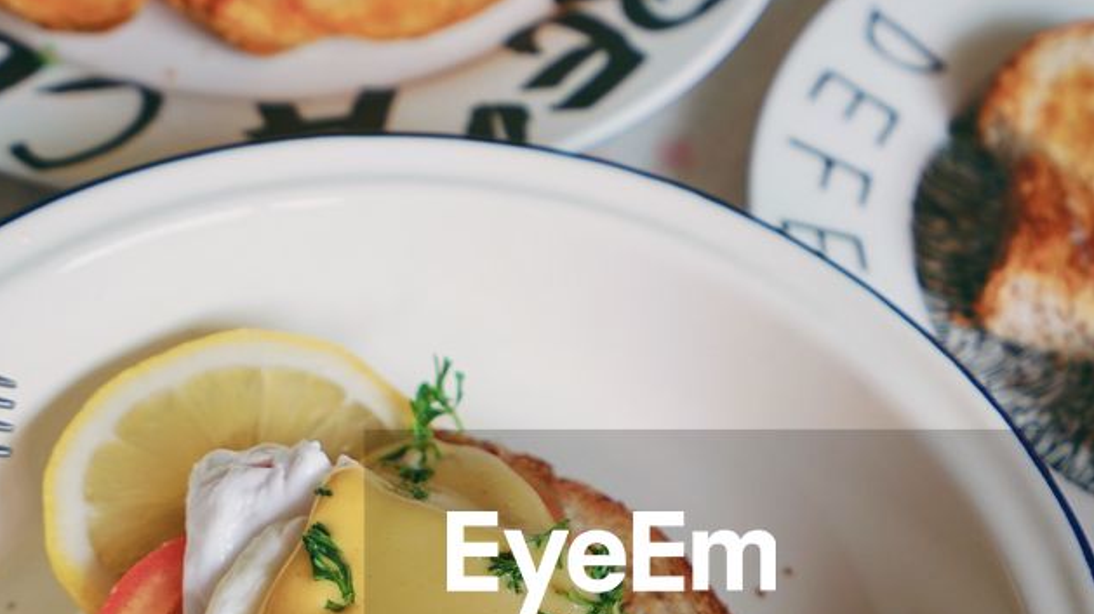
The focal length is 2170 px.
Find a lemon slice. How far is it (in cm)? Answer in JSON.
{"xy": [178, 430], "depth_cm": 33.6}
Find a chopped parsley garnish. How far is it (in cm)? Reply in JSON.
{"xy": [423, 427], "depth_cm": 34.3}
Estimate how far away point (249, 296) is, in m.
0.352
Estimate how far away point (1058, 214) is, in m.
0.390
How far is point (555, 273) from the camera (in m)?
0.353
